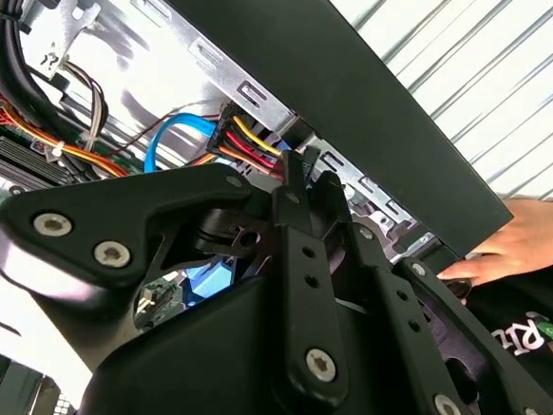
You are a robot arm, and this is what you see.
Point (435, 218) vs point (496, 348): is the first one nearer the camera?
no
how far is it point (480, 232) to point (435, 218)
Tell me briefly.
In the real scene, point (480, 232) and point (435, 218) are separated by 0.031 metres, point to point.
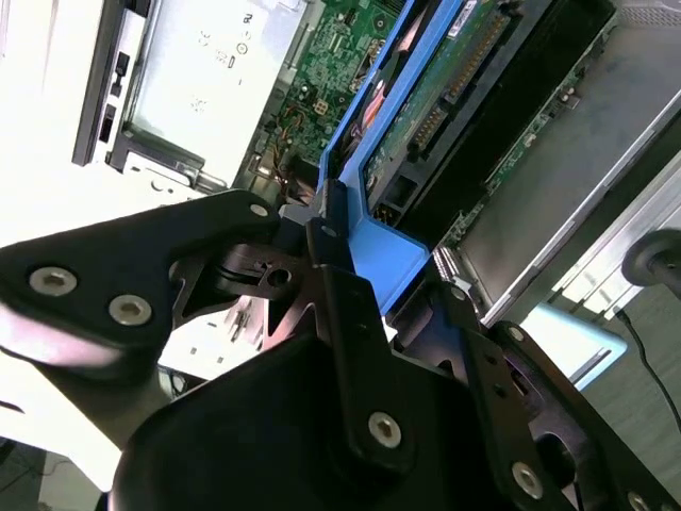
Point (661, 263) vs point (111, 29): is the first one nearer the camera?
no
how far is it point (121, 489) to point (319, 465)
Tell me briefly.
In the real scene, point (121, 489) and point (319, 465) are separated by 0.027 metres, point to point.
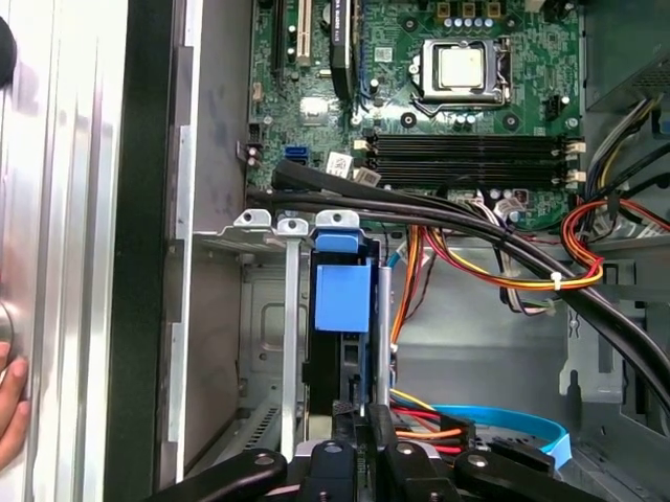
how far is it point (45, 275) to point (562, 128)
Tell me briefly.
In the real scene, point (45, 275) and point (562, 128) are separated by 0.420 metres, point to point.
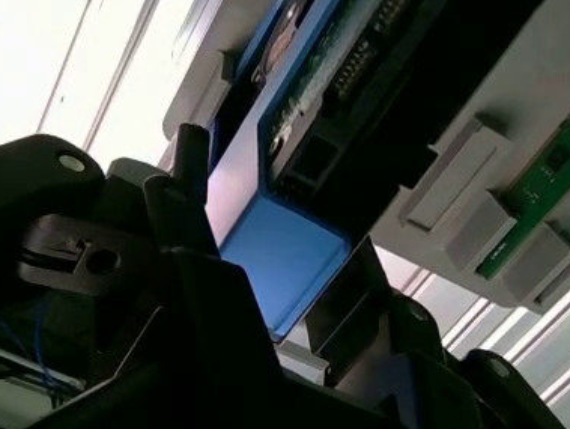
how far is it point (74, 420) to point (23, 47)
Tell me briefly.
In the real scene, point (74, 420) and point (23, 47) are separated by 0.221 metres, point to point.
